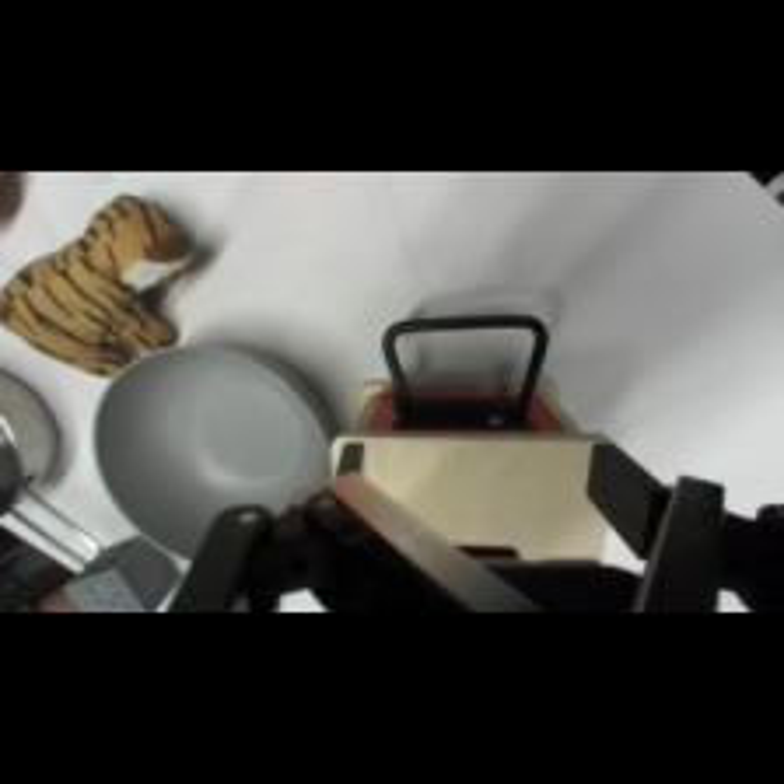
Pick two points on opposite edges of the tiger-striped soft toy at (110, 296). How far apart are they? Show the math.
Actual span ≈ 12.1 cm
Endpoints: (42, 348), (190, 236)
Span in the image = √((190 - 42)² + (348 - 236)²) = 186 px
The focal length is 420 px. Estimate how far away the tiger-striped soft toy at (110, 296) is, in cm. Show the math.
Distance from the camera = focal length · actual span / span in the image = 420 · 12.1 / 186 = 27.3 cm
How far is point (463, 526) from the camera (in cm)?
23.7
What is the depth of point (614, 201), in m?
0.280
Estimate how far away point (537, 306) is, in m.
0.305
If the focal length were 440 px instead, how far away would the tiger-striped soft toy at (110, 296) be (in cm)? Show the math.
Distance from the camera = focal length · actual span / span in the image = 440 · 12.1 / 186 = 28.6 cm
